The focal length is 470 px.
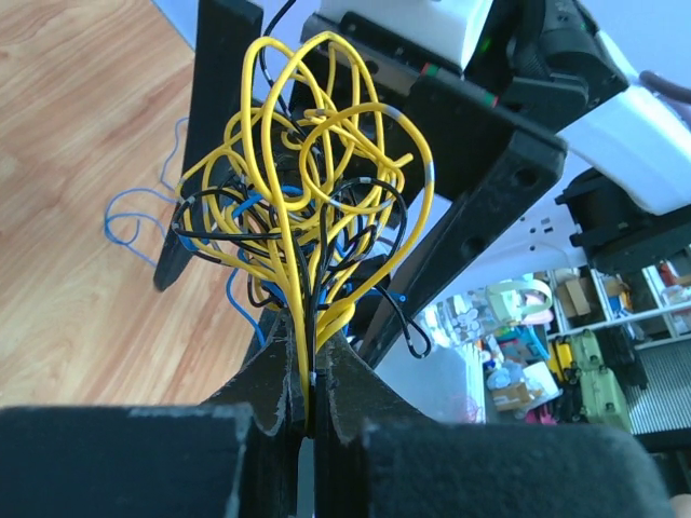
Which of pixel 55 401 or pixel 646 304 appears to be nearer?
pixel 55 401

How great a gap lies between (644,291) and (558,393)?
1.305 metres

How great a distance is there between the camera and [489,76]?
254mm

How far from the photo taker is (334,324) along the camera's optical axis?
4.80 inches

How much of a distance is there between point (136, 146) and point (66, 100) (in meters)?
0.079

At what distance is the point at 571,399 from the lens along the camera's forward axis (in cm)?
381.3

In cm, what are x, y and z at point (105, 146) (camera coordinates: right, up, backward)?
(-24.8, 11.6, -46.3)

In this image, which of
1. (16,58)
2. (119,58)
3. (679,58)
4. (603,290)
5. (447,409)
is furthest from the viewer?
(603,290)

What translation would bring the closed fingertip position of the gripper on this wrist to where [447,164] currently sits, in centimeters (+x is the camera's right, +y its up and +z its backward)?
(5.3, 5.7, -4.3)

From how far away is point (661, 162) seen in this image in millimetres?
357

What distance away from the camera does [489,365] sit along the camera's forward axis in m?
3.633

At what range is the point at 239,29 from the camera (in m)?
0.164

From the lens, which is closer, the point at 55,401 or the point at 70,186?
the point at 55,401

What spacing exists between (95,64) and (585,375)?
164.51 inches

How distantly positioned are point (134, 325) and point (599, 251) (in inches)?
17.06

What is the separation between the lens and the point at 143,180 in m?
0.487

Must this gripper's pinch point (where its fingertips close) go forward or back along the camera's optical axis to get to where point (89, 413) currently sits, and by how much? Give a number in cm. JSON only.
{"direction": "back", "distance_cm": 11.6}

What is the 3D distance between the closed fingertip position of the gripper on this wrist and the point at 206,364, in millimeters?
359

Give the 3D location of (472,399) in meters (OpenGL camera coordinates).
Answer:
(0.268, -0.301, -1.011)

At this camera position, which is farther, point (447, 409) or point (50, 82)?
point (447, 409)

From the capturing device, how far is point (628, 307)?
13.763ft

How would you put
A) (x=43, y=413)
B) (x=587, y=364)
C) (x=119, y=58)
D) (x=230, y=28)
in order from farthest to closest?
(x=587, y=364) → (x=119, y=58) → (x=230, y=28) → (x=43, y=413)

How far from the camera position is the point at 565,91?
9.65 inches

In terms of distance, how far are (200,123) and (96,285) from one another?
283 millimetres

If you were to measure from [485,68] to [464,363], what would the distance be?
2.891 feet

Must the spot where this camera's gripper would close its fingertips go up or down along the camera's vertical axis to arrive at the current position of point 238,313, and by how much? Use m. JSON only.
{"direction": "down", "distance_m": 0.044}

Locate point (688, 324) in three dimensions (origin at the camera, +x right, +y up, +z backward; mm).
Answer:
(2747, -527, -3917)
